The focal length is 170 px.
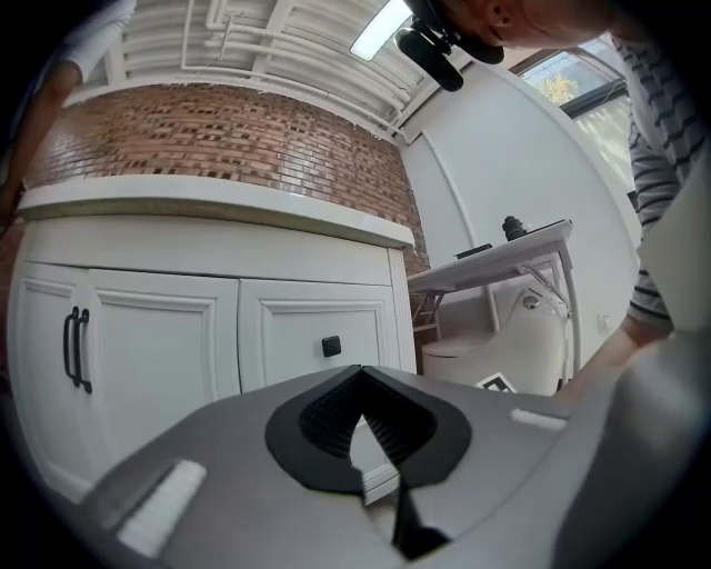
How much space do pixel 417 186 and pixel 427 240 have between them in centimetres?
56.4

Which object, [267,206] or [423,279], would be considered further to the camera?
[423,279]

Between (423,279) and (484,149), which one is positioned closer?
(423,279)

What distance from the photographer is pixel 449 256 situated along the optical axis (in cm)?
116.8

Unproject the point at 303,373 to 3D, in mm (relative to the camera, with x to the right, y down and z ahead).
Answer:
(-83, 142, 237)

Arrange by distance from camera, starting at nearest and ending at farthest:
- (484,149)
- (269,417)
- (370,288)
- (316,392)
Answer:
1. (269,417)
2. (316,392)
3. (370,288)
4. (484,149)

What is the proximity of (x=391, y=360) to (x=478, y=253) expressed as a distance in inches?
16.73

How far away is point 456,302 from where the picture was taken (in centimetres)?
103.2

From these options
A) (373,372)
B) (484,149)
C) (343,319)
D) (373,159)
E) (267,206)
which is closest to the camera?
(373,372)

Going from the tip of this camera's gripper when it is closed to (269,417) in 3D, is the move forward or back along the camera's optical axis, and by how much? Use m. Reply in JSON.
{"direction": "back", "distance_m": 0.059}

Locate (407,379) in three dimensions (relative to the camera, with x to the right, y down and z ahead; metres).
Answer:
(0.028, 0.053, 0.083)

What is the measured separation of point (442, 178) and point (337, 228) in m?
1.424

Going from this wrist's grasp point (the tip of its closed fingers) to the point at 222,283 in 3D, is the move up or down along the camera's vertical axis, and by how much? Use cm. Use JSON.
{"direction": "up", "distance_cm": 5.3}

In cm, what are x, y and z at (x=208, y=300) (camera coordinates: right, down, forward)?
(-20.7, 2.4, 18.9)

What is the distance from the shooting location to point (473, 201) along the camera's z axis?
1005 millimetres

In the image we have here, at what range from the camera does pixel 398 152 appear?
155.1 centimetres

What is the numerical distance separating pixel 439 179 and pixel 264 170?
133.1 cm

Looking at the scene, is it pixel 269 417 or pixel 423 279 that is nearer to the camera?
pixel 269 417

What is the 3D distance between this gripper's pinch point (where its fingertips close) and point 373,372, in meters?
0.016

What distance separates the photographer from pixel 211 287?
19.5cm

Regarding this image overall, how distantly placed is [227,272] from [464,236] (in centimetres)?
134.2

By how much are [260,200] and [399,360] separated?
0.392 m

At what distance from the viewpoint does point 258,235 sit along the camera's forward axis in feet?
0.807

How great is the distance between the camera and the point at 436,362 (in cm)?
64.3

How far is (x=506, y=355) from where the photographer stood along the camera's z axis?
42.6cm

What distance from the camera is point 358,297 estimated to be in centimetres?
31.7

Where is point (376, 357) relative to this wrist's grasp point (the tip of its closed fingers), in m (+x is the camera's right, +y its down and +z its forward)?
(0.030, 0.091, 0.201)
